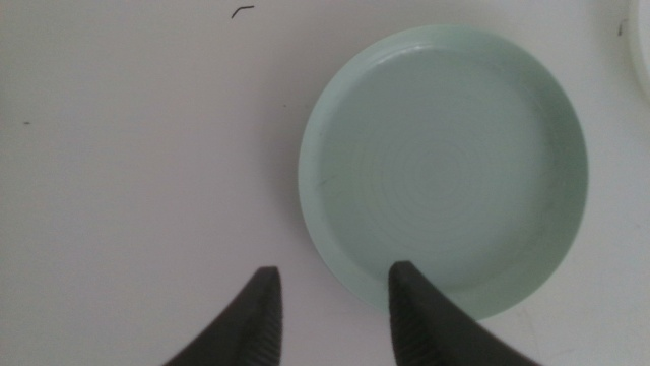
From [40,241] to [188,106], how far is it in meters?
0.125

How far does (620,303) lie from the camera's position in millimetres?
320

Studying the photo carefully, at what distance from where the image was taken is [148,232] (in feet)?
0.966

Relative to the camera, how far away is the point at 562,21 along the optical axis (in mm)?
318

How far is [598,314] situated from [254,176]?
9.99 inches

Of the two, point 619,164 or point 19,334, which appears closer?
point 19,334

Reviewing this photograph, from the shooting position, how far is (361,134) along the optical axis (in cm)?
30.1

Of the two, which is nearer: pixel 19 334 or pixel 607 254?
pixel 19 334

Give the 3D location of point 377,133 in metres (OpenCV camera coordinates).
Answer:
(0.035, -0.033, 0.302)

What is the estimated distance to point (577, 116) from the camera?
0.296 metres

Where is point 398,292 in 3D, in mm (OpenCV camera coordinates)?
(17, 25, 106)

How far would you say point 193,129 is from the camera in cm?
29.7

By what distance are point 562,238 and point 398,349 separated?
23.6 centimetres

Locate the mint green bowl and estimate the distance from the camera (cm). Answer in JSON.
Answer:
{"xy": [445, 167], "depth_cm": 30.6}

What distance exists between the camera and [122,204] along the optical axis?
0.293 m

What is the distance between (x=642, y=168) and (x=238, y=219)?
0.922 feet

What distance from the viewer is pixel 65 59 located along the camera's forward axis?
291 millimetres
